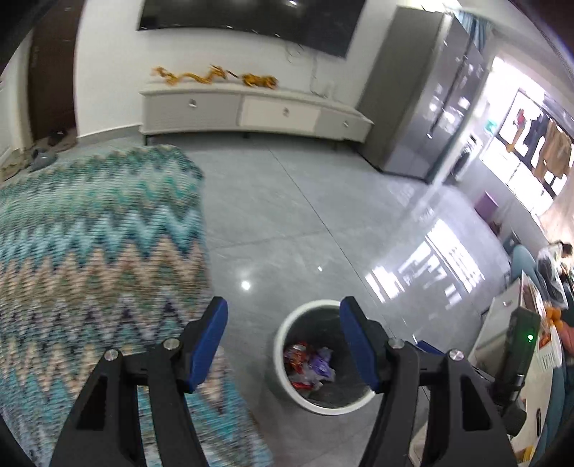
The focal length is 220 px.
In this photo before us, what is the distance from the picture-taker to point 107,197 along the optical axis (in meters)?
0.23

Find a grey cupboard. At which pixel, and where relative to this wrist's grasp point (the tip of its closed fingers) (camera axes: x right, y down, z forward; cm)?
[423,107], offset (115.6, -114.5, 115.9)

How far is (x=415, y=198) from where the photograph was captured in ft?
5.65

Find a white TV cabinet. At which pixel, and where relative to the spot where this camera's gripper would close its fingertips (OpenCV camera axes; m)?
[250,111], offset (-0.215, -0.896, 1.130)

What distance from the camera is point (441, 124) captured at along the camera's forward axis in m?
1.49

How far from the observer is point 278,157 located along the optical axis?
1447 millimetres

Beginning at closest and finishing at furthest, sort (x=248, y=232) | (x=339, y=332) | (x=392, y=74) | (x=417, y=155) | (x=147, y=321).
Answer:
(x=147, y=321) < (x=339, y=332) < (x=248, y=232) < (x=392, y=74) < (x=417, y=155)

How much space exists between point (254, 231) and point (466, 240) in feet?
6.59

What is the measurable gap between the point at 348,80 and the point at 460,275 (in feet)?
6.07

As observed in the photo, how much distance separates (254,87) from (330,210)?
988 millimetres

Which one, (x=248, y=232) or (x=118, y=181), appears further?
(x=248, y=232)

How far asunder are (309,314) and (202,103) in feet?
4.23

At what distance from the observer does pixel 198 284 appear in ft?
0.66

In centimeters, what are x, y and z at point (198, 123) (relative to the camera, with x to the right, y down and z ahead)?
(-53.8, -75.0, 116.8)

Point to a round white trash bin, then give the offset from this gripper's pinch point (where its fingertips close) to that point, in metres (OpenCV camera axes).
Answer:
(283, 330), offset (-0.001, 0.136, 0.276)

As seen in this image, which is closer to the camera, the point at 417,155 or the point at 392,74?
the point at 392,74

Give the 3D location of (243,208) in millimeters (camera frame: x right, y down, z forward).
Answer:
(-187, -155, 1005)

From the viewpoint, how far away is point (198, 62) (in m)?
1.00

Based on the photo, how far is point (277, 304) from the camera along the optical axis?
73.2cm

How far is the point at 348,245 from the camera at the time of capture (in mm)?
1035
